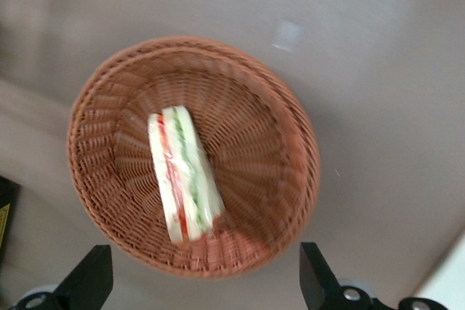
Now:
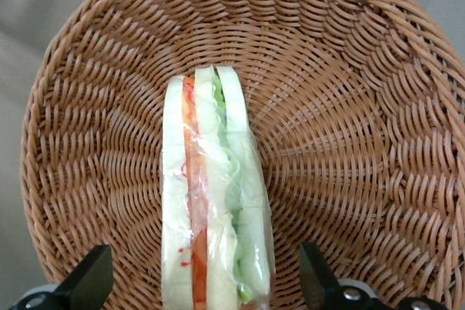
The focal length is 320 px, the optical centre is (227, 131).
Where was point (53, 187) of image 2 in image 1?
[93, 186]
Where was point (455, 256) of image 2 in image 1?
[305, 190]
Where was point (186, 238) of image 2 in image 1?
[175, 208]
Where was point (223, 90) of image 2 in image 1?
[181, 123]
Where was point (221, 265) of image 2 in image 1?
[191, 219]
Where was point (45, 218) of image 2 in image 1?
[93, 204]
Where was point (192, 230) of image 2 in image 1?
[177, 205]
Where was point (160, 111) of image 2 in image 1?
[146, 131]
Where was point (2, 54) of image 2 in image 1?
[29, 102]
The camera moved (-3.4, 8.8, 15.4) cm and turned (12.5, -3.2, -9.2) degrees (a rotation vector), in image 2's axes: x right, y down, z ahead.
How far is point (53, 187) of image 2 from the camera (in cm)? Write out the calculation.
Match in image 1: (93, 186)
Lens distortion: small
Corrected for the turn = (93, 186) rotated by (-12.5, 3.2, 9.2) degrees = (94, 237)
Parallax in y = 237 − 187 = 50 px
Pixels from centre = 237 − 131 = 106 px
Depth = (focal length × move down − pixels from centre × move ahead) / parallax = (320 × 8.8 − 106 × 15.4) / 50 = (2816 − 1632.4) / 50 = 1183.6 / 50 = 23.7 cm
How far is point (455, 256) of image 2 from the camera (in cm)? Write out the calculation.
Match in image 1: (305, 190)
Lens distortion: small
Corrected for the turn = (305, 190) rotated by (-12.5, 3.2, 9.2) degrees = (313, 282)
Parallax in x = 313 − 455 = -142 px
Pixels from centre = 313 − 227 = 86 px
Depth = (focal length × move right − pixels from centre × move ahead) / parallax = (320 × (-3.4) − 86 × 15.4) / (-142) = (-1088 − 1324.4) / (-142) = -2412.4 / (-142) = 17.0 cm
